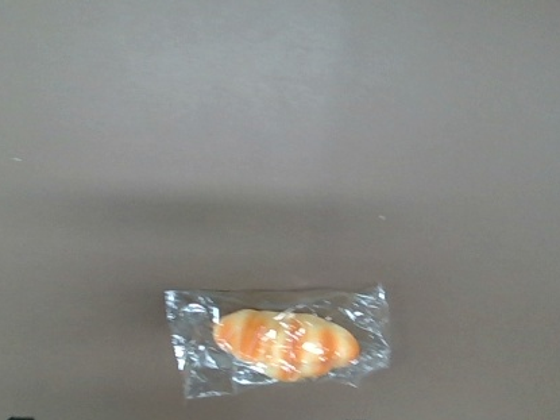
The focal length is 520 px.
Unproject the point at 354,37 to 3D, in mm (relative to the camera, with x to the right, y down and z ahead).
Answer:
(62, -146, 459)

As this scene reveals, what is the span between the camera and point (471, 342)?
0.514m

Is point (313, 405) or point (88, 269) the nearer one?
point (88, 269)

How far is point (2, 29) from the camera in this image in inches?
16.78

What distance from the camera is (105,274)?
46.6cm

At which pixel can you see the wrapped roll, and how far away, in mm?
[282,343], 457 mm

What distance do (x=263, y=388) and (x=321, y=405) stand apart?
6.1 cm

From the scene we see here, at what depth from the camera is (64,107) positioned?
441mm

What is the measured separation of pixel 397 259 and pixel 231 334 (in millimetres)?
167

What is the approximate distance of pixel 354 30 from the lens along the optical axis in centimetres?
45.8

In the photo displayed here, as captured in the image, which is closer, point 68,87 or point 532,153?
point 68,87

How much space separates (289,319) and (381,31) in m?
0.259

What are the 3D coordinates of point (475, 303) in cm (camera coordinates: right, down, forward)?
(18.2, 8.8, 50.8)

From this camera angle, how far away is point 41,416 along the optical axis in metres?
0.479

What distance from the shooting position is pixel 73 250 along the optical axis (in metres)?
0.460

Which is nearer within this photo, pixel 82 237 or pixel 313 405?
pixel 82 237

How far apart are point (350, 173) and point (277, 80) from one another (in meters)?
0.104

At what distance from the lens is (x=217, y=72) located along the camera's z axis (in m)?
0.451
